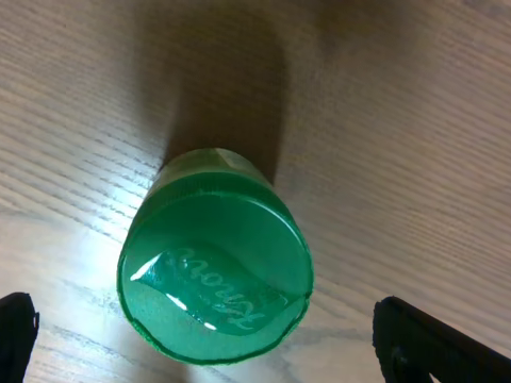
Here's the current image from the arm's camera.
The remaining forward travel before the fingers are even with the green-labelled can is 18 millimeters.
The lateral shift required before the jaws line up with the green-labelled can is 4 millimeters to the right.
